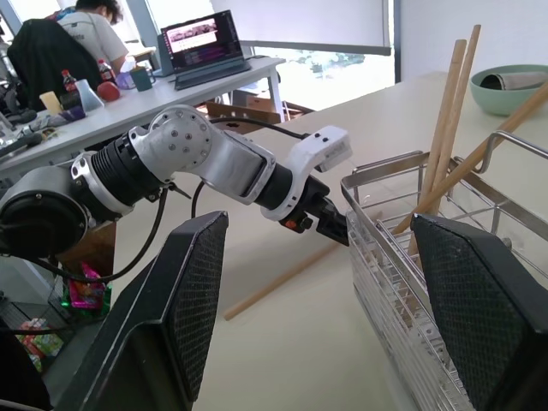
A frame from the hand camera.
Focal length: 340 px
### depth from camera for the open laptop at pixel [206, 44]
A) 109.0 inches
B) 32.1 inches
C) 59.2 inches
C

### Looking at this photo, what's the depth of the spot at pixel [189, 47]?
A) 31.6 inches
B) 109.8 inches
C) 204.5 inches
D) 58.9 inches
D

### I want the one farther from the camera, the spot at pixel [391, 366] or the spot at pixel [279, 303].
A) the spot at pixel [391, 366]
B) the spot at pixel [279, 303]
B

